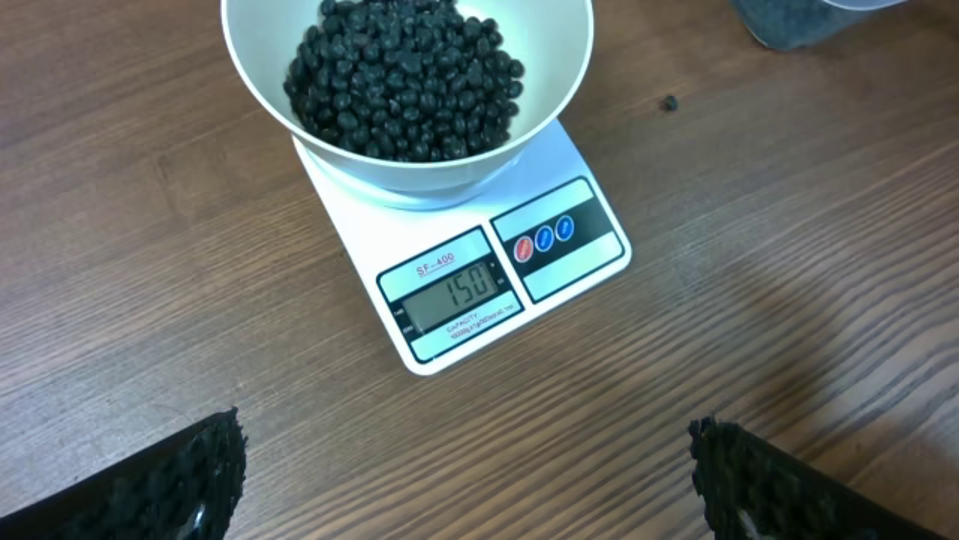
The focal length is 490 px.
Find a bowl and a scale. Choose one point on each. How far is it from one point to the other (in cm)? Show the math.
Bowl: at (544, 24), depth ≈ 26.5 cm
Scale: at (474, 255), depth ≈ 27.8 cm
Offset in the image plane ≈ 13.2 cm
Depth offset = 27.8 - 26.5 = 1.3 cm
Distance = √(offset in the image plane² + depth offset²) = √(13.2² + 1.3²) = 13.3 cm
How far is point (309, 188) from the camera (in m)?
0.299
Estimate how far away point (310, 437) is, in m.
0.263
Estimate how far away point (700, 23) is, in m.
0.370
